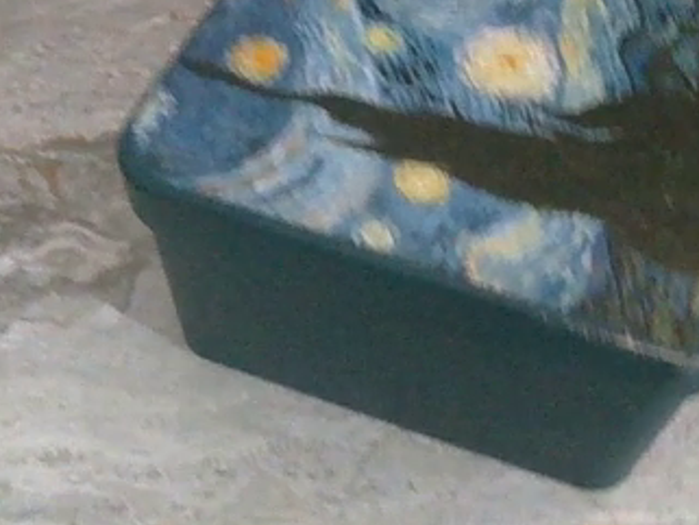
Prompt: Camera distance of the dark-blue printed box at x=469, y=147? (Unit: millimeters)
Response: The camera is 174 mm from the dark-blue printed box at x=469, y=147.

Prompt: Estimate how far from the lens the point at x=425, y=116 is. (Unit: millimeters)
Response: It's about 178 mm away.

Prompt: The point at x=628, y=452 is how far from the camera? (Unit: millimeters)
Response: I'd estimate 186 mm.

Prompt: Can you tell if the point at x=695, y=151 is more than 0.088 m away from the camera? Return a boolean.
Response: true

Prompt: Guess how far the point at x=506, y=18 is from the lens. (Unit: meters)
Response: Estimated at 0.195 m.

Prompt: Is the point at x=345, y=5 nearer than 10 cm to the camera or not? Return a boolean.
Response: false

